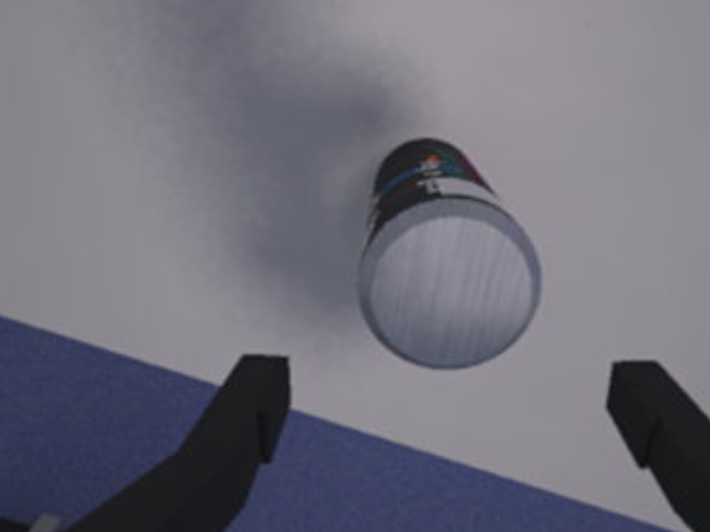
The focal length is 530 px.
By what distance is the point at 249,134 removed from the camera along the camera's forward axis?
0.881ft

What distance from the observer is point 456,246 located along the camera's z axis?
14.2 centimetres

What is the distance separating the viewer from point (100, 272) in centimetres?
30.2

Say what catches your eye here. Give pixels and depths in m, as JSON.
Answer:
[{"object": "can", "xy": [444, 261], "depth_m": 0.144}]

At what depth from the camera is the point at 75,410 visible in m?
1.14

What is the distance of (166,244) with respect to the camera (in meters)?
0.29

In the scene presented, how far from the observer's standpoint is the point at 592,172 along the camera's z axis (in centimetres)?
26.2

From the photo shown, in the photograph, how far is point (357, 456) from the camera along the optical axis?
3.739 feet
